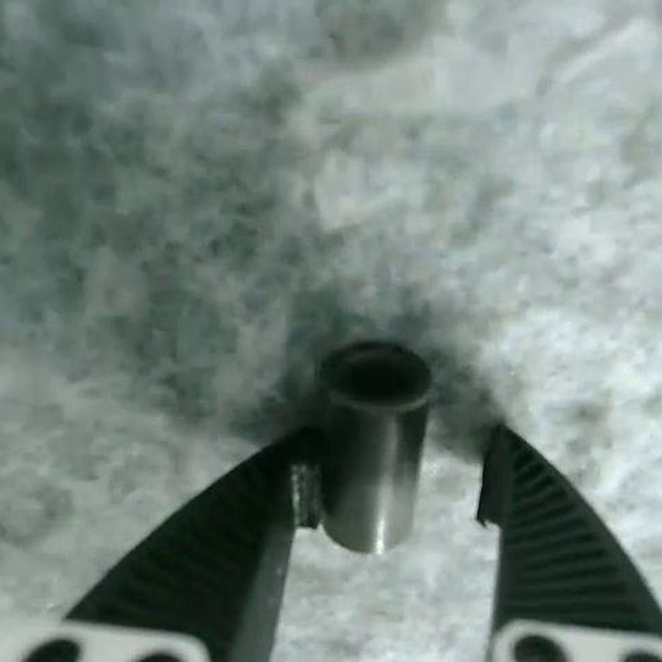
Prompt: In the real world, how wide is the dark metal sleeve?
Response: 0.017 m

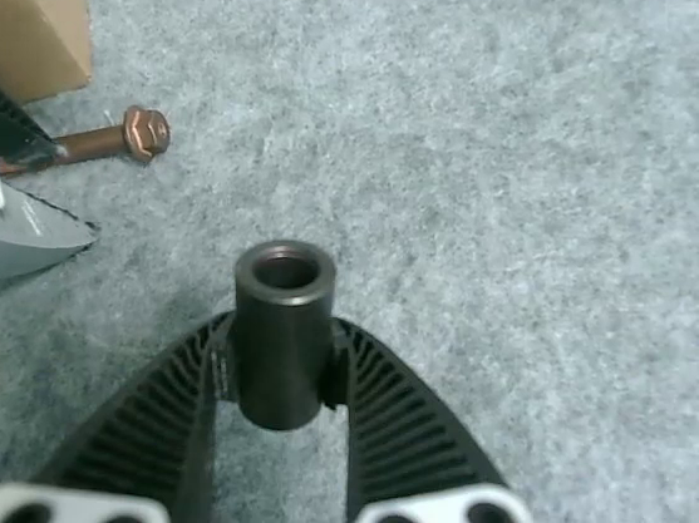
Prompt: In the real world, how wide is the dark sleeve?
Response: 0.021 m

